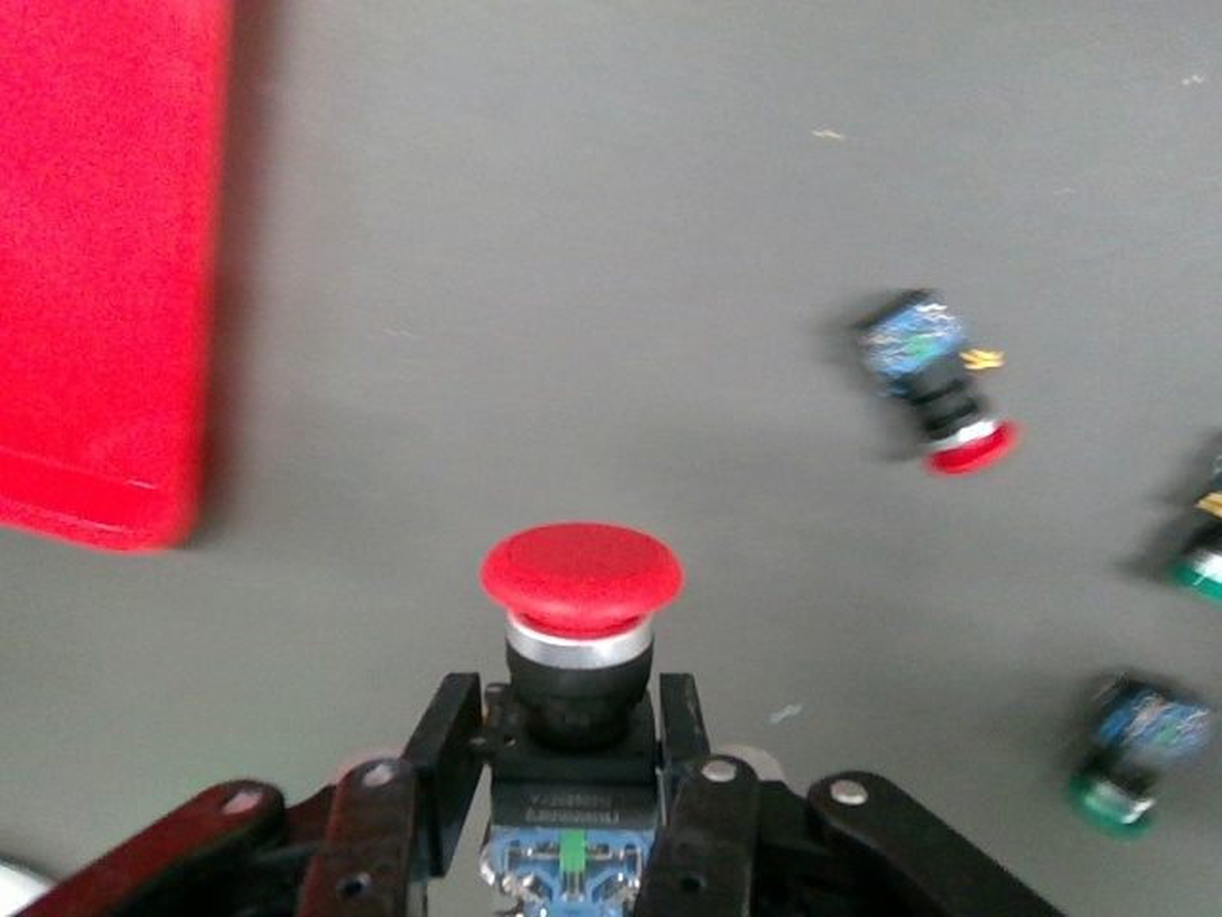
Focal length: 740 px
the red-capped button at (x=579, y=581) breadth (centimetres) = 3.7
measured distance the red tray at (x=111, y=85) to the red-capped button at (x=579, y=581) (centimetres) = 33.9
